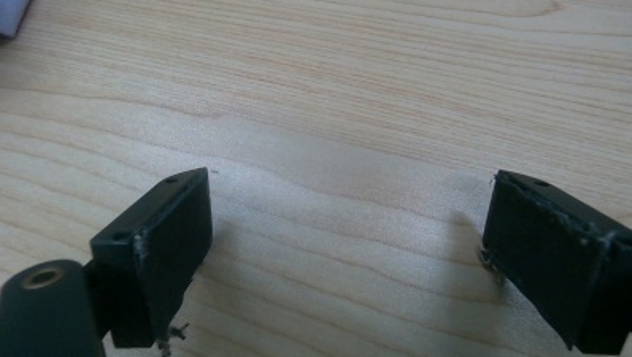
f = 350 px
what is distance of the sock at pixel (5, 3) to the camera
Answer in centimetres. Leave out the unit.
13.6
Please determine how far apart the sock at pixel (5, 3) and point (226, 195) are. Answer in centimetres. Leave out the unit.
12.5
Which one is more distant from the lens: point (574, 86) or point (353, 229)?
point (574, 86)
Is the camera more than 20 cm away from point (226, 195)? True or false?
False
